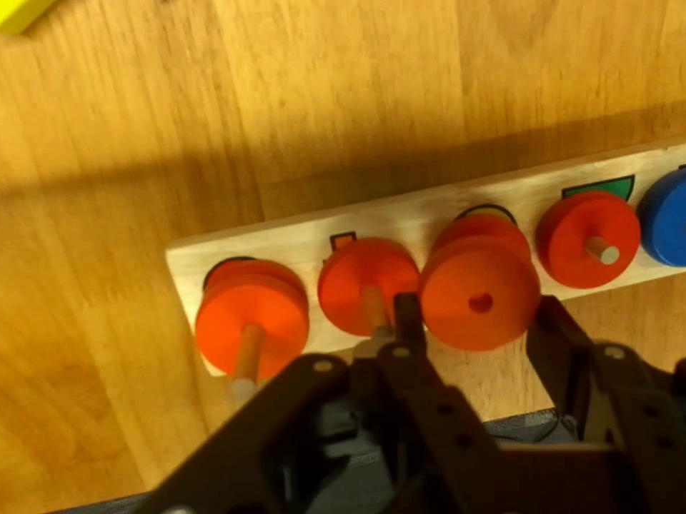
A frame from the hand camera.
camera-to-orange token located at x=462, y=330 distance (cm) = 15.7
point x=231, y=264 camera depth (cm) = 17.8
the orange token located at x=462, y=330 to point x=191, y=203 dist (cm) = 10.3
viewer distance to point x=300, y=128 (cm) = 18.0
point-to-point distance the wooden holder located at x=391, y=222–point x=153, y=281 (cm) = 9.0
depth at the wooden holder located at x=391, y=222 (cm) = 17.9
distance camera to point x=153, y=281 (cm) = 19.8
true distance point x=564, y=98 to point x=231, y=264 (cm) = 13.0
